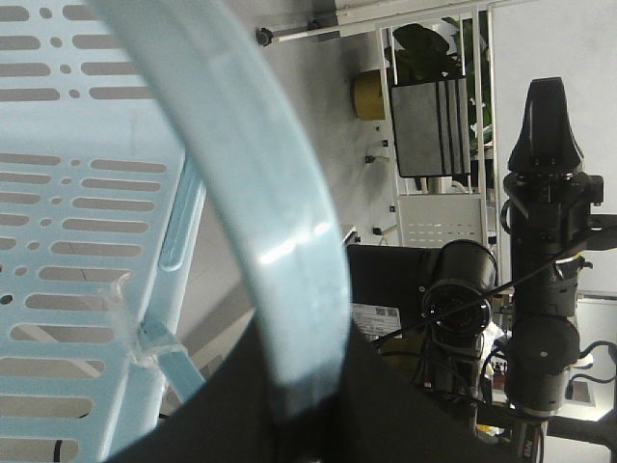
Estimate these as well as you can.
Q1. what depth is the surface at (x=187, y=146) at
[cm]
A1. roughly 6.7 centimetres

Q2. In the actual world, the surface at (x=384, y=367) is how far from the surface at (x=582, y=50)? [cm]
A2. roughly 194.0 centimetres

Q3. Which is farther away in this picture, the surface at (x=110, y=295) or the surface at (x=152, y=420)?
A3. the surface at (x=110, y=295)

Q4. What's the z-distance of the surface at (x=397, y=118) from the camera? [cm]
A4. roughly 202.9 centimetres

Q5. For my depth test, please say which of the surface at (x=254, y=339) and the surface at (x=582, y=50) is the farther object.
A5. the surface at (x=582, y=50)

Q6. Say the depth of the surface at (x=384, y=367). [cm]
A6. roughly 8.4 centimetres

